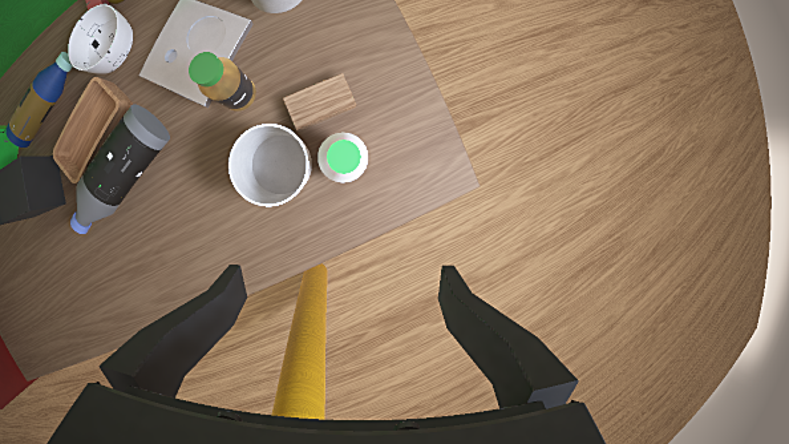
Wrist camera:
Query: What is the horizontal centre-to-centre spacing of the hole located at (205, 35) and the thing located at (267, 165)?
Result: 19.3 cm
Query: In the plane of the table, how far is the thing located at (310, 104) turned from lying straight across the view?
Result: 22 degrees
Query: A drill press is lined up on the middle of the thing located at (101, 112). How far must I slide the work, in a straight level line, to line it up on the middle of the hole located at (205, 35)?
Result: 20.6 cm
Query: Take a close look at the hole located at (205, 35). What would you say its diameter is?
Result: 5.4 cm
